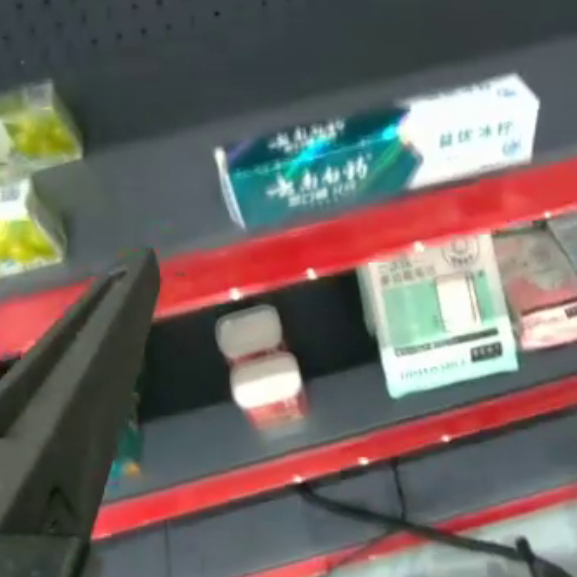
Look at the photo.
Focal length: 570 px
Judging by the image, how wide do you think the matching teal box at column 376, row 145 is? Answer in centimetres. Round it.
6
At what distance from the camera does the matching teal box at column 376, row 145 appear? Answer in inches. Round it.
15
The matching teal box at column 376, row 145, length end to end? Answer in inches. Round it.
9
